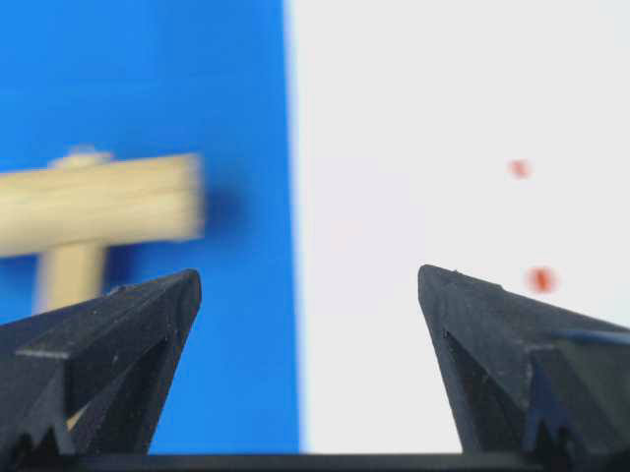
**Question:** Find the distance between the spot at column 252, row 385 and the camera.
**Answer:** 32.0 centimetres

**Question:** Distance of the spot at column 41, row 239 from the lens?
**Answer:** 33.2 centimetres

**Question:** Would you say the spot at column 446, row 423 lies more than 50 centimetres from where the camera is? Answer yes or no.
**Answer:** no

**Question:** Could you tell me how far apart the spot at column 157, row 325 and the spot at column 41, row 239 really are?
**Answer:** 23.4 centimetres

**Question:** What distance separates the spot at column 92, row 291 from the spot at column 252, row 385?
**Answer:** 9.5 centimetres

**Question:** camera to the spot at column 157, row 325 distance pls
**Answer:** 12.6 centimetres

